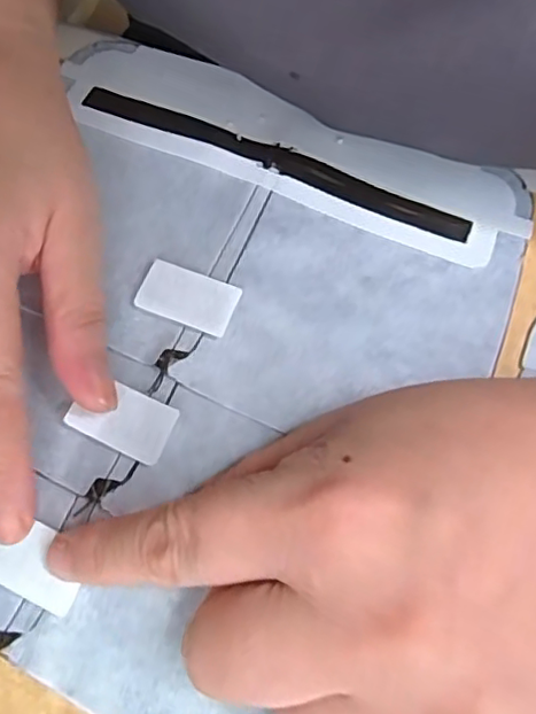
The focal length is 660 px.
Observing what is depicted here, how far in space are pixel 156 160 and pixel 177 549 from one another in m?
0.15

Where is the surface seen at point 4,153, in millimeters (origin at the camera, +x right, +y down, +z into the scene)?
(-78, -60, 180)

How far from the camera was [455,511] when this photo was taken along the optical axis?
0.15 metres

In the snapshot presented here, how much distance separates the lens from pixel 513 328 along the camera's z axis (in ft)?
0.76

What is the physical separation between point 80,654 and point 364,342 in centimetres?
12.6

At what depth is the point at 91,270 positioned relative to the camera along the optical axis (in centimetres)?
20.1

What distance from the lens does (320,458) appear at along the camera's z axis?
0.521 ft

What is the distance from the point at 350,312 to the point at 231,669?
117 mm

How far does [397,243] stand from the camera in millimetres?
237

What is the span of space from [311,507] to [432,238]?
0.418 ft

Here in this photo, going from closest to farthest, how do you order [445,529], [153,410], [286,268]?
[445,529] < [153,410] < [286,268]

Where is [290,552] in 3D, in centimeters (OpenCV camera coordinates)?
(0.4, 4.1, 14.9)

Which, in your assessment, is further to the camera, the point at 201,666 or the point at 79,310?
the point at 79,310

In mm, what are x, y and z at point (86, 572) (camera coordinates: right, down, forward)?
(-48, 56, 179)

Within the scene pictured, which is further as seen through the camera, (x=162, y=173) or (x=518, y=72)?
(x=162, y=173)

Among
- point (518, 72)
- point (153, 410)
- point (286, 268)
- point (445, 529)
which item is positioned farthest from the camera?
point (286, 268)

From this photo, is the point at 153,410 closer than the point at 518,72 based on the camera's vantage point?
No

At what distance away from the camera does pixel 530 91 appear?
0.605 feet

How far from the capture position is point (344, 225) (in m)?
0.24

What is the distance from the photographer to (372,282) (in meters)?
0.23

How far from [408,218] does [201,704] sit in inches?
6.58

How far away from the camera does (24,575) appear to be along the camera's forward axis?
19.1cm
